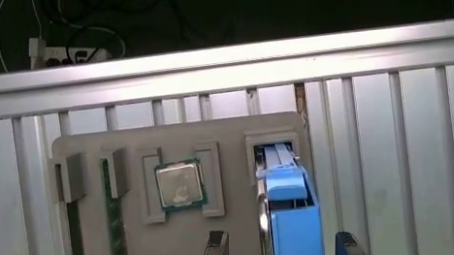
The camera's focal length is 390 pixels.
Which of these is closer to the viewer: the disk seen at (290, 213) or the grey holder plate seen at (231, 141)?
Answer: disk
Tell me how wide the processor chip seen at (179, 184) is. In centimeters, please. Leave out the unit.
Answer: 3.5
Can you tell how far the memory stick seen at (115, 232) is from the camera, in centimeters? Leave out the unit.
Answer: 29.7
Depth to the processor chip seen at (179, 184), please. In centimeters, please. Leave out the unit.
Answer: 30.2
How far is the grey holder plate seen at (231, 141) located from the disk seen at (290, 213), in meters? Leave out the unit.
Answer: 0.156
